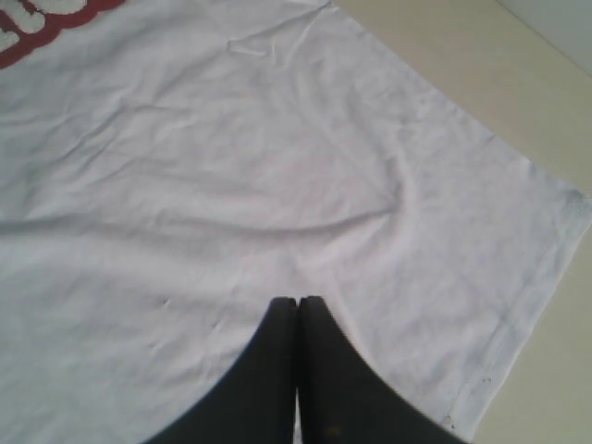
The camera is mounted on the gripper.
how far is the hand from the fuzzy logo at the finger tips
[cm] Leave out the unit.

31

